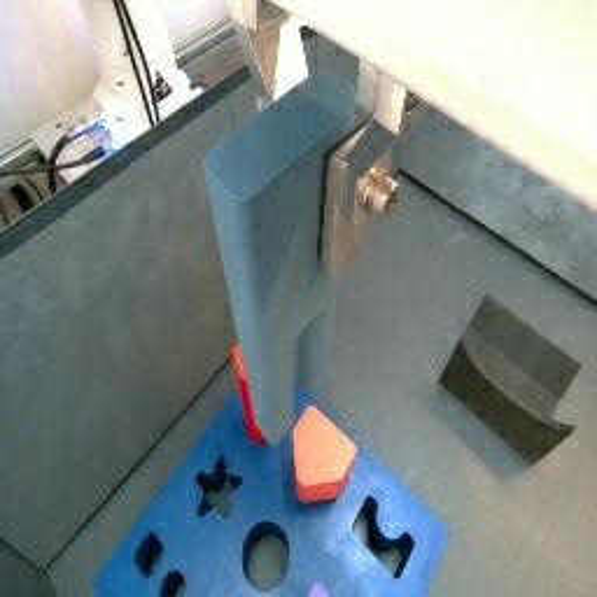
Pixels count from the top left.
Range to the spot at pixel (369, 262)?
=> About 0.546 m.
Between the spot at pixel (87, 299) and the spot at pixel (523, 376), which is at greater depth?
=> The spot at pixel (523, 376).
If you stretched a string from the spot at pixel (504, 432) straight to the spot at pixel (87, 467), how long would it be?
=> About 0.459 m.
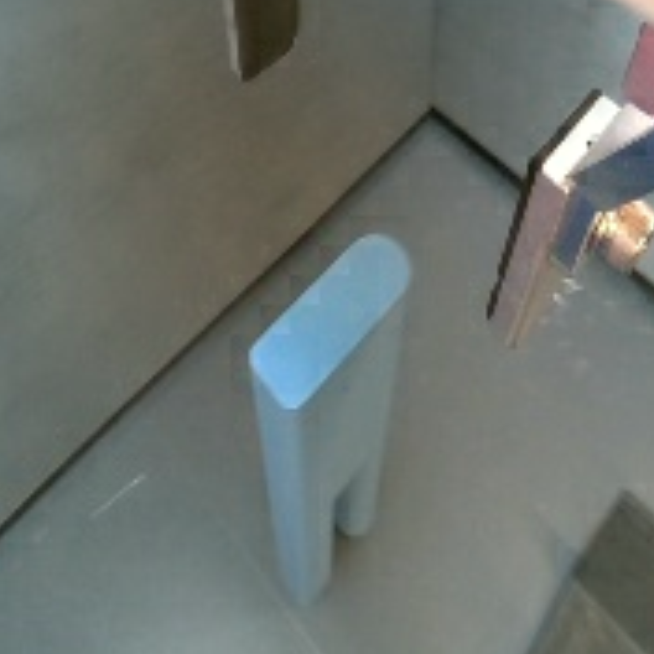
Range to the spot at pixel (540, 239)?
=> About 0.111 m.
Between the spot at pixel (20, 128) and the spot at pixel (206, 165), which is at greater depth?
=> The spot at pixel (206, 165).
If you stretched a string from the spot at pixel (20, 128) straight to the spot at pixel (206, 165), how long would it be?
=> About 0.094 m.
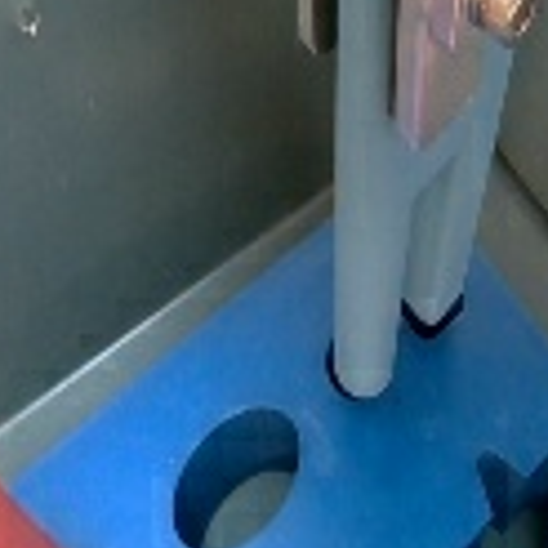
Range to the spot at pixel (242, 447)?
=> About 0.265 m.
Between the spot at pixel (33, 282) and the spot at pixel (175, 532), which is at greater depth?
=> The spot at pixel (33, 282).
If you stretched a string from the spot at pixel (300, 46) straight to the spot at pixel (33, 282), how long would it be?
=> About 0.131 m.
